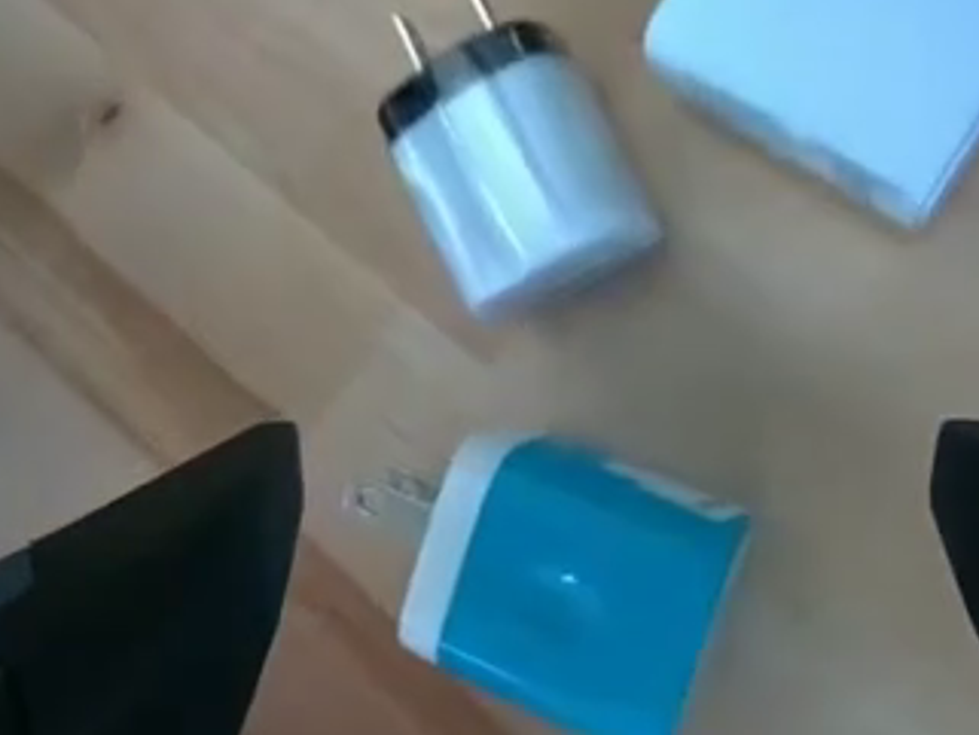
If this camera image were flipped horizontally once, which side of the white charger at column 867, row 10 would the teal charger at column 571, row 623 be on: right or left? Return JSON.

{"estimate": "right"}

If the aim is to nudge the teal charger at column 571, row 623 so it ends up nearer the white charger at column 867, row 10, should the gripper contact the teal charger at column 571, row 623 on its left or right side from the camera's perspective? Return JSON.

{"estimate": "left"}

